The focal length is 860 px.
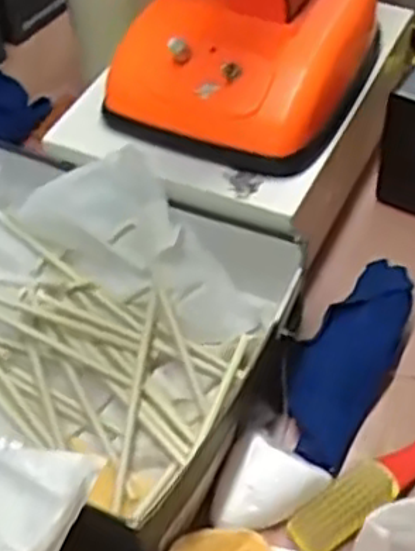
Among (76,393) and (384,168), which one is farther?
(384,168)

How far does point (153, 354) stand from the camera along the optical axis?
67.0 cm

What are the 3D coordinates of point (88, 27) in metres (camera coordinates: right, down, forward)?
(-0.118, -0.247, 0.855)

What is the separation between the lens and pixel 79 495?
445 mm

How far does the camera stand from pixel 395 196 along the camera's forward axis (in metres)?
0.772

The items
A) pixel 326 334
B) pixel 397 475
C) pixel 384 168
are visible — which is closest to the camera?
pixel 397 475

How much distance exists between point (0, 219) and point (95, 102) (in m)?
0.125

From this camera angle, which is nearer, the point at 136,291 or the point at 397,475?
the point at 397,475

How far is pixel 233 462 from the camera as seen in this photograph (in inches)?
24.56

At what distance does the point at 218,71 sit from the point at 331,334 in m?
0.219

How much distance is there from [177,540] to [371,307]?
0.731ft

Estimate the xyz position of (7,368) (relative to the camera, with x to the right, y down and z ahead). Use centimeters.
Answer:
(-15.0, 7.0, 66.0)

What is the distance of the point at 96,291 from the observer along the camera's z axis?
69.9 cm

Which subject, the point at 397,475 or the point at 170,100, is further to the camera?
the point at 170,100

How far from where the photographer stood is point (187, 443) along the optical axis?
63.1 centimetres

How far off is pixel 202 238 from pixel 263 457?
18.4cm

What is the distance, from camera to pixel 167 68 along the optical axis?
67.0cm

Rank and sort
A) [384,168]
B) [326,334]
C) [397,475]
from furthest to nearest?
1. [384,168]
2. [326,334]
3. [397,475]

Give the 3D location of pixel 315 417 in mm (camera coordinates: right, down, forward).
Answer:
(78, 103, 621)

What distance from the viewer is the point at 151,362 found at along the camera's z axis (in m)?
0.670

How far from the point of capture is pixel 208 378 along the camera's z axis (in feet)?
2.175

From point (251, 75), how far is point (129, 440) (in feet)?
0.940
